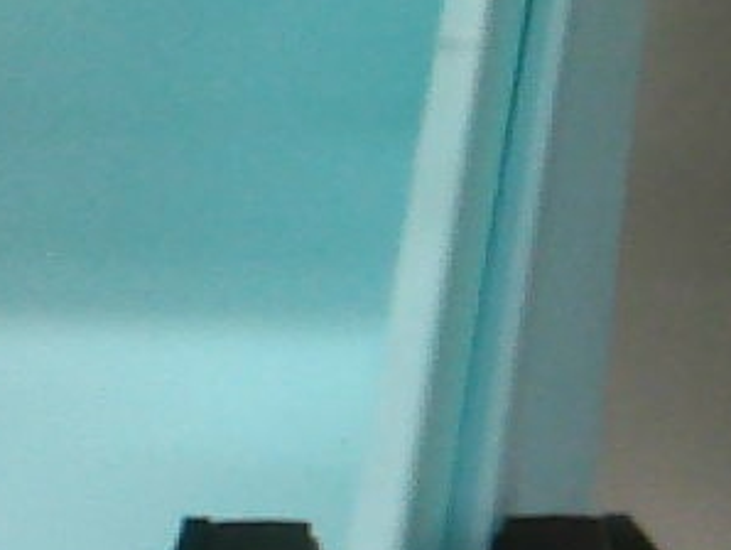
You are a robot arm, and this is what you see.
<question>Is point <499, 138> in front of point <364, 310>, as seen from the camera?
[A] Yes [B] No</question>
<answer>[A] Yes</answer>
<question>Is point <599, 57> in front of point <342, 470>, as seen from the camera?
[A] No [B] Yes</question>
<answer>[B] Yes</answer>
<question>Is point <462, 133> in front of point <153, 497>, as seen from the camera?
[A] Yes [B] No</question>
<answer>[A] Yes</answer>
<question>Estimate the camera's range to point <374, 531>.
[A] 104 mm [B] 188 mm [C] 57 mm</question>
<answer>[A] 104 mm</answer>
<question>Can you estimate how far point <153, 497> is from point <364, 310>?
[A] 36 mm [B] 50 mm</question>
<answer>[B] 50 mm</answer>
